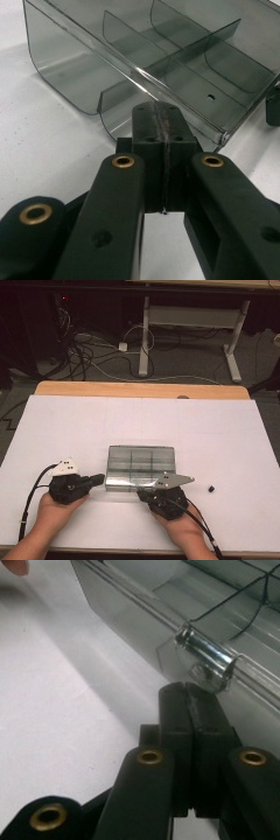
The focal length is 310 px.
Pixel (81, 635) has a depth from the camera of 17 centimeters.
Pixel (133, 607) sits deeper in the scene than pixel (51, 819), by 5 centimeters.
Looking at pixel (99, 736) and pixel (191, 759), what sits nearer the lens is pixel (191, 759).
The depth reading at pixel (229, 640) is 14 centimeters.
